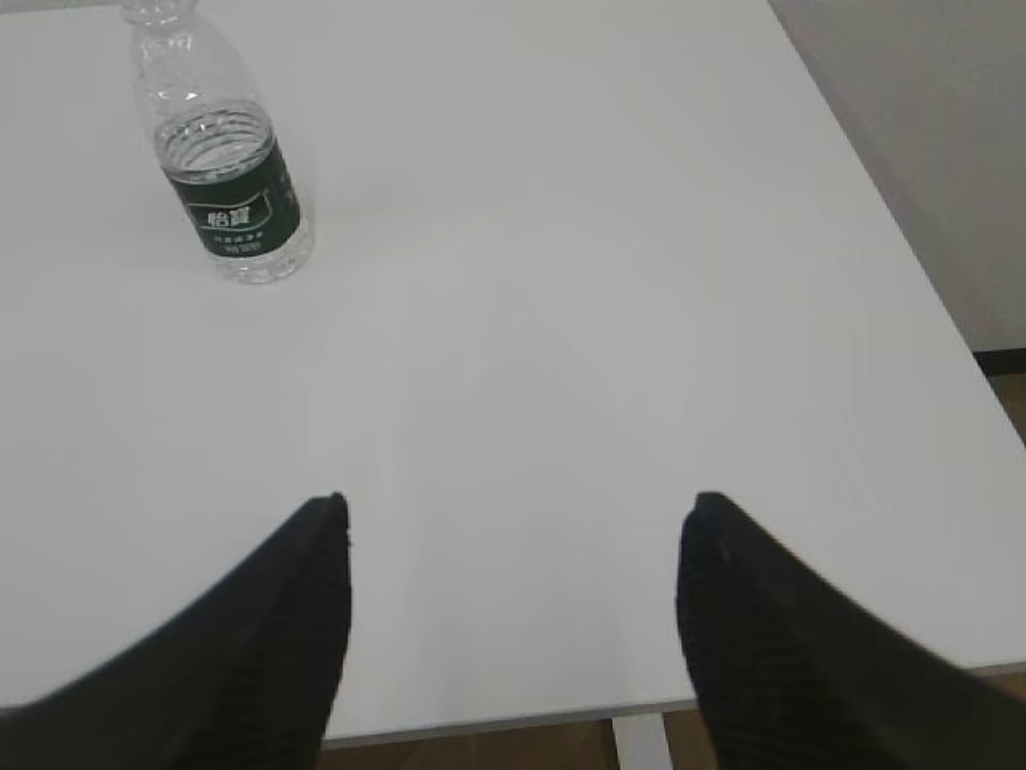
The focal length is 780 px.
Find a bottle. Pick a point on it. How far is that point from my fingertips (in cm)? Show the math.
Where the fingertips would meet: at (509, 521), depth: about 12.1 cm
Bottle: at (204, 119), depth: about 38.7 cm
Forward = object depth - fingertip depth = 38.7 - 12.1 = 26.6 cm
Right of the fingertips: about -15.1 cm
Down from the fingertips: about -14.1 cm
Straight-line distance = sqrt(forward^2 + right^2 + down^2) = sqrt(26.6^2 + (-15.1)^2 + (-14.1)^2) = 33.7 cm
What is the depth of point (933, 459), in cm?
38.0
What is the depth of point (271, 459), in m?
0.381
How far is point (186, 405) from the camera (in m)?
0.401
